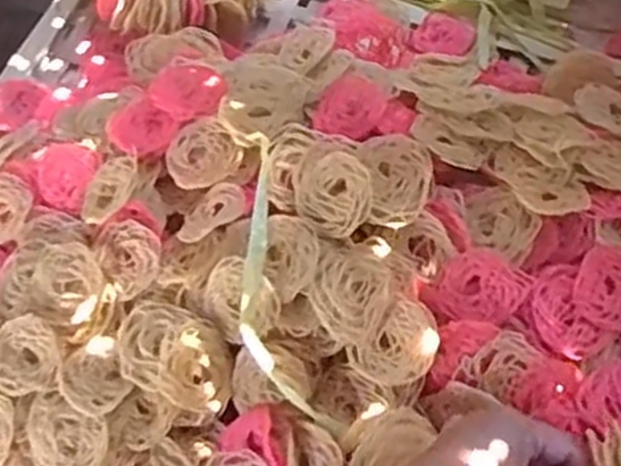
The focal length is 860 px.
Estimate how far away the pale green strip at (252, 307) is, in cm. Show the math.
Endpoints: (259, 136), (341, 438)
Real size ≈ 23.7 cm
Size in pixels = √((341 - 259)² + (438 - 136)²) = 313 px
Depth = focal length · real size / size in pixels = 860 · 23.7 / 313 = 65.1 cm
